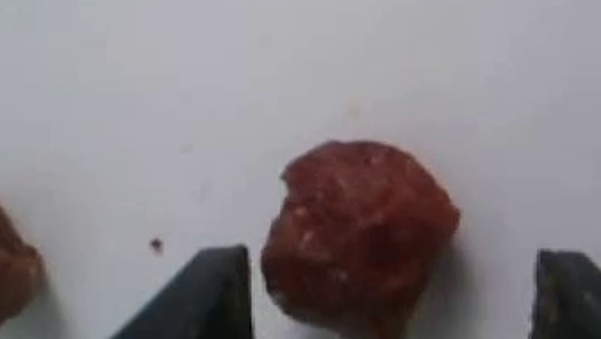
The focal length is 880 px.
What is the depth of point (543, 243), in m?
0.13
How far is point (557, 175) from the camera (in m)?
0.13
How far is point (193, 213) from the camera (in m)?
0.14
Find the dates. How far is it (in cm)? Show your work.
Pixel: (355, 239)
Opposite edges: (320, 327), (393, 147)
Apparent size = sqrt((393 - 320)^2 + (327 - 147)^2) = 194 px
True size: about 2.7 cm
Distance = focal length * true size / apparent size = 880 * 2.7 / 194 = 12.2 cm
